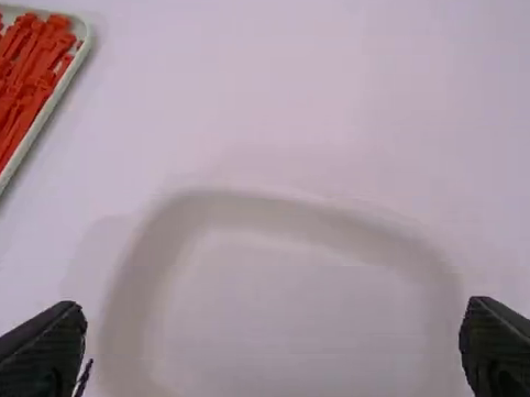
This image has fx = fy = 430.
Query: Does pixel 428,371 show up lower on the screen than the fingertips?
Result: yes
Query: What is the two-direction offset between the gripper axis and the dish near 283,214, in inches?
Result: 0.2 to the right, then 2.7 down
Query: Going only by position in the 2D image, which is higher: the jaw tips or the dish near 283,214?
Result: the dish near 283,214
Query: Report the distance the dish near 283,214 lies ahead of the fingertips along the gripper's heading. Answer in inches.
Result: 6.0
